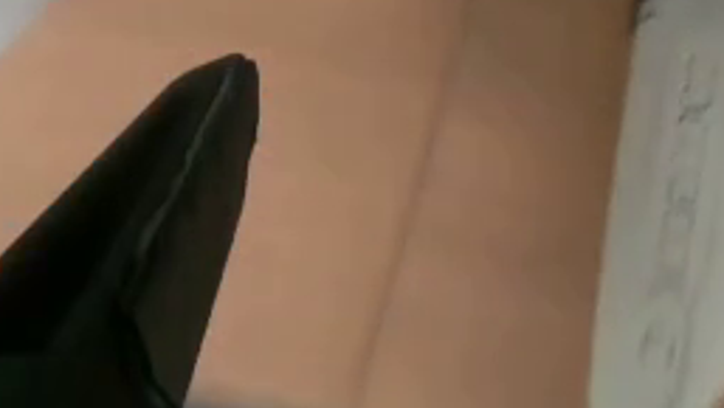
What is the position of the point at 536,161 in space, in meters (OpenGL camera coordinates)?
(0.053, 0.013, -0.274)

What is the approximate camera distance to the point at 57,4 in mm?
311

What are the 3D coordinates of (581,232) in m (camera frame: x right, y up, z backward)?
(0.065, -0.008, -0.268)

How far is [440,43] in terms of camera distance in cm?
28.4

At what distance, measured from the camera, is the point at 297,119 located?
0.954 ft

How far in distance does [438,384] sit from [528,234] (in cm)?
5.0

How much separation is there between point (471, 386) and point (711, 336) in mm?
70

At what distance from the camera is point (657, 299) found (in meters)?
0.25

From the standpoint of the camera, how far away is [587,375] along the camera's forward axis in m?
0.26

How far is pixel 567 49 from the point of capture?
0.28 meters

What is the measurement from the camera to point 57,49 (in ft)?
1.01

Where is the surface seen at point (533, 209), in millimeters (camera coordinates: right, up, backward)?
(51, -2, -272)

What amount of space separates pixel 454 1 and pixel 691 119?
0.272 ft

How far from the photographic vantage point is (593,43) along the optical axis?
27.3cm

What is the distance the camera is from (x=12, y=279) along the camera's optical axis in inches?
3.50

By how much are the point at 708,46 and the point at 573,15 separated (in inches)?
1.73

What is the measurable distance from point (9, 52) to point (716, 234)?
22.5 centimetres

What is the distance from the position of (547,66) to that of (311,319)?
10.3 centimetres
